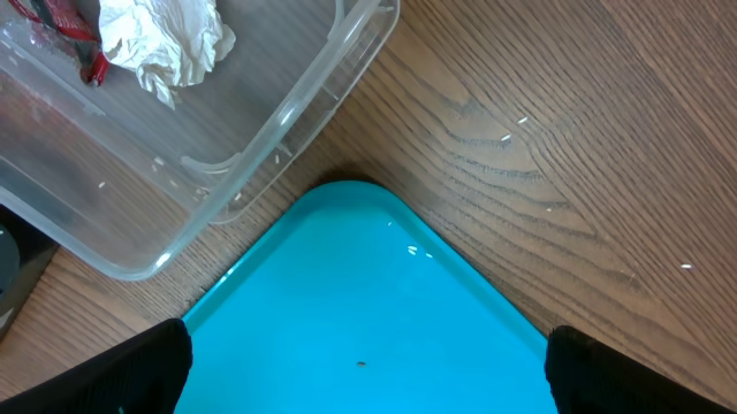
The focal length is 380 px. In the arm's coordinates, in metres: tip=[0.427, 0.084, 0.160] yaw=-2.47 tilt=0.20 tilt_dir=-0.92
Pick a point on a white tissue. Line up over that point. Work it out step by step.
White tissue: at (167, 38)
Spot straight below the gripper: (368, 198)
Gap right in the image ≈ -0.103 m
Gap up in the image ≈ 0.092 m
Image right, in the arm's axes = (cos(yaw), sin(yaw)) = (cos(-2.47), sin(-2.47)) = (-0.783, -0.622)
Image up, in the arm's axes = (-sin(yaw), cos(yaw)) = (0.622, -0.783)
Move = gap right * image right + gap up * image up = -0.103 * (-0.783, -0.622) + 0.092 * (0.622, -0.783) = (0.138, -0.008) m
Target = tip + move = (0.427, 0.084) + (0.138, -0.008) = (0.565, 0.076) m
Distance to move = sqrt(0.138^2 + (-0.008)^2) = 0.138 m
Lined up before the move (within 0.02 m)? 0.138 >= 0.02, so no
